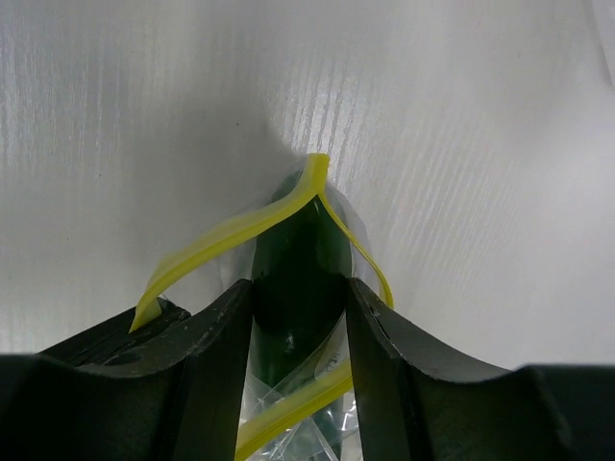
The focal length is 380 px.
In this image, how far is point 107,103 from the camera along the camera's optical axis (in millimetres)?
130

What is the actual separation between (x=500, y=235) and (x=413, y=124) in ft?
0.257

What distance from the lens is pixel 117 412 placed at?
4.7 centimetres

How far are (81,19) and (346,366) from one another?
15.0 centimetres

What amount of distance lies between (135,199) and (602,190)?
0.224 metres

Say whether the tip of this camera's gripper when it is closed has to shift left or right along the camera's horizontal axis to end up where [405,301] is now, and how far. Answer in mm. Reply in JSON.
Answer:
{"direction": "right", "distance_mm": 54}

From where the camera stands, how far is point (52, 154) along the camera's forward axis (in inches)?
5.24

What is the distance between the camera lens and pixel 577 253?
0.206 meters

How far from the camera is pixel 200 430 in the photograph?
7.3cm

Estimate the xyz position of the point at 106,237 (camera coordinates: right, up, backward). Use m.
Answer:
(-0.080, -0.002, -0.149)

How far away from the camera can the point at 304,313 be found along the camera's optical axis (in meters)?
0.133

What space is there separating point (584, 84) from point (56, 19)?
0.208m

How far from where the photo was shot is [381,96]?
14.9 cm

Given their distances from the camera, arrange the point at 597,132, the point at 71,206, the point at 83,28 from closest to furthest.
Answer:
1. the point at 83,28
2. the point at 71,206
3. the point at 597,132

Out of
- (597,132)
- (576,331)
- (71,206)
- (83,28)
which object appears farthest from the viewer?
(576,331)

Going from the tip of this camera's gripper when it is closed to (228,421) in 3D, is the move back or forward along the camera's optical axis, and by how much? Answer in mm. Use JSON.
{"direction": "back", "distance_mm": 50}

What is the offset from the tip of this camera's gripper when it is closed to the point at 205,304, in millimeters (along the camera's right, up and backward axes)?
(-43, -12, -22)

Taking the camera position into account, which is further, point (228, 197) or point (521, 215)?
point (521, 215)

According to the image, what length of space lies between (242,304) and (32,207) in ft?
0.299

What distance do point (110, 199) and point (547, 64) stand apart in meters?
0.187

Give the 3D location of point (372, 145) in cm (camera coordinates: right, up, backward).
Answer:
(2.7, 3.7, -15.6)

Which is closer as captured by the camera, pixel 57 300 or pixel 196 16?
pixel 196 16

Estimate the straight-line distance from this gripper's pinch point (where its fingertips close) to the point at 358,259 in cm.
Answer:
4.0

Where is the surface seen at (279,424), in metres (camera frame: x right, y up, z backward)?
(-0.010, -0.069, -0.135)

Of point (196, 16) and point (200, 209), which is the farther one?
point (200, 209)

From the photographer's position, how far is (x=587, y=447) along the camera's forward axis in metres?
0.029

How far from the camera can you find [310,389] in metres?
0.140
